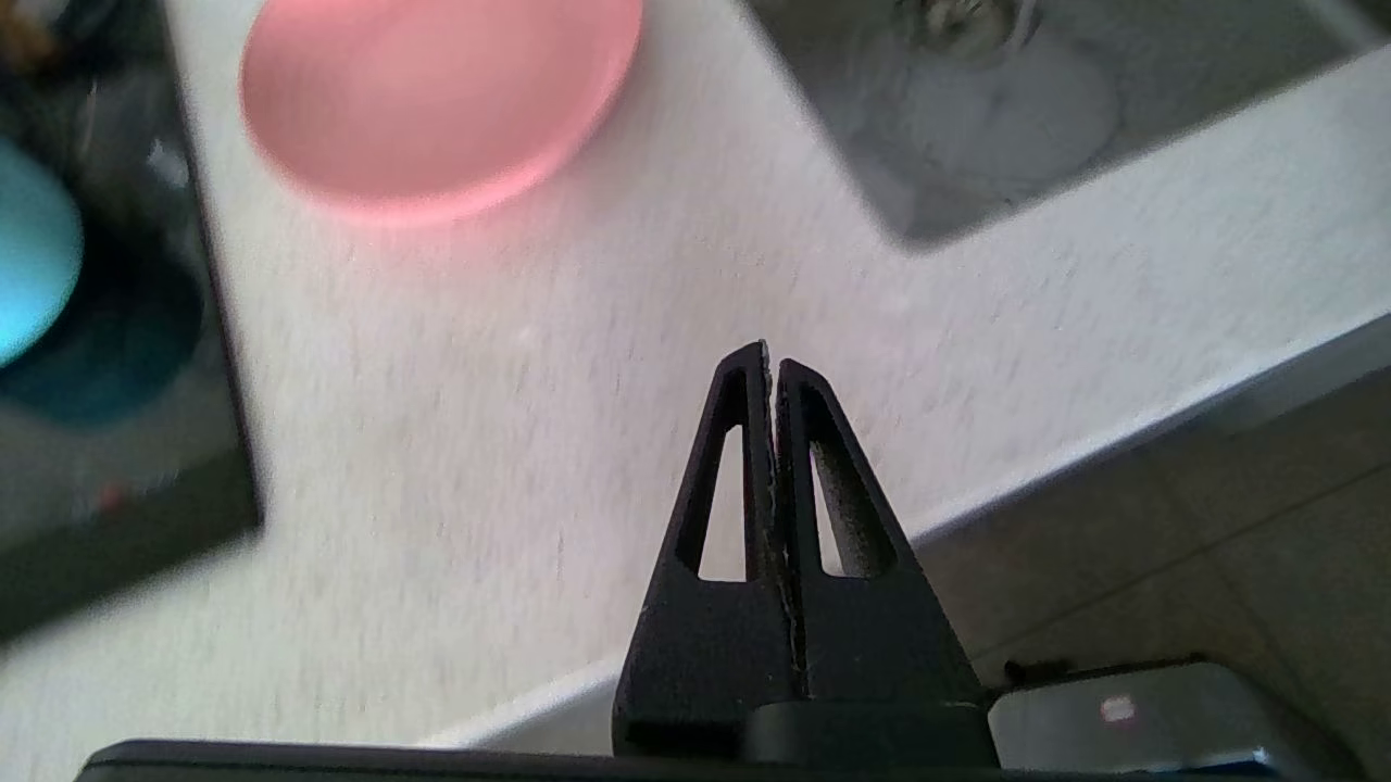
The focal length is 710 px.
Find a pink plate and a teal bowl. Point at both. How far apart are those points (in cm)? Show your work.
Pink plate: pixel (440, 103), depth ≈ 35.0 cm
Teal bowl: pixel (34, 254), depth ≈ 30.3 cm
Difference in the image plane ≈ 18.1 cm
Depth difference = 35.0 − 30.3 = 4.7 cm
Distance = √(difference in the image plane² + depth difference²) = √(18.1² + 4.7²) = 18.7 cm
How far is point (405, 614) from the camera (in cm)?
27.4
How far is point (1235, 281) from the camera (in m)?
0.278
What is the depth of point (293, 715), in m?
0.267
